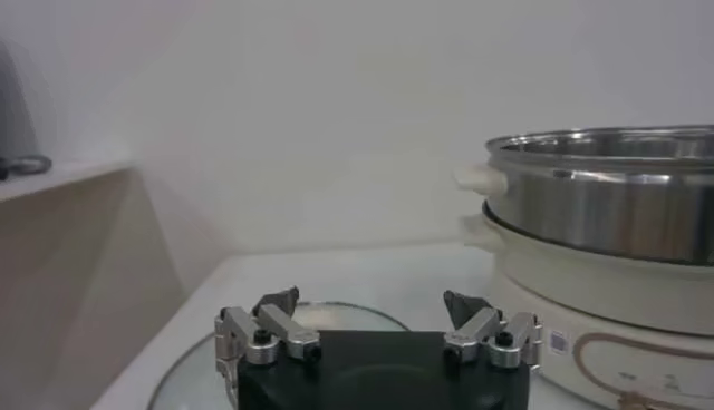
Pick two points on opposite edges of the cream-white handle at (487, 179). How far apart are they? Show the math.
Real span ≈ 4.8 cm
Edge pixels: (454, 179), (507, 179)
Span in the image = 507 − 454 = 53 px
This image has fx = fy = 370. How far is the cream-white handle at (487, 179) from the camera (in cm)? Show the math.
Distance from the camera = focal length × real span ÷ span in the image = 370 × 4.8 ÷ 53 = 33.5 cm
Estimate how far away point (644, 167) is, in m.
0.256
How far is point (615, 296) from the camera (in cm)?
27.7
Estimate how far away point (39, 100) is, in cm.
68.9
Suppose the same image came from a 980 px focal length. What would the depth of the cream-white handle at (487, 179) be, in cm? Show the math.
Distance from the camera = focal length × real span ÷ span in the image = 980 × 4.8 ÷ 53 = 88.8 cm
